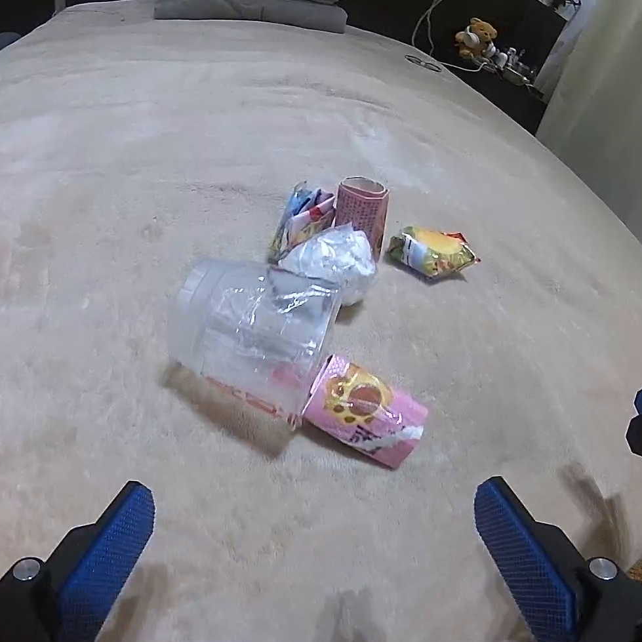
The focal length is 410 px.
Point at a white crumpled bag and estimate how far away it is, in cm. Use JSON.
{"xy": [334, 261], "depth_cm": 23.2}
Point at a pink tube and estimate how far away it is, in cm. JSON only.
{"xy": [362, 209], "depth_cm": 25.1}
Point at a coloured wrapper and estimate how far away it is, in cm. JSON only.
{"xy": [302, 216], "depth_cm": 25.1}
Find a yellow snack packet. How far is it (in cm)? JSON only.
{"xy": [437, 252], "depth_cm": 28.3}
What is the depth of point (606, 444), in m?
0.291
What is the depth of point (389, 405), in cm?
21.2
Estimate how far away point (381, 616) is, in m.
0.182
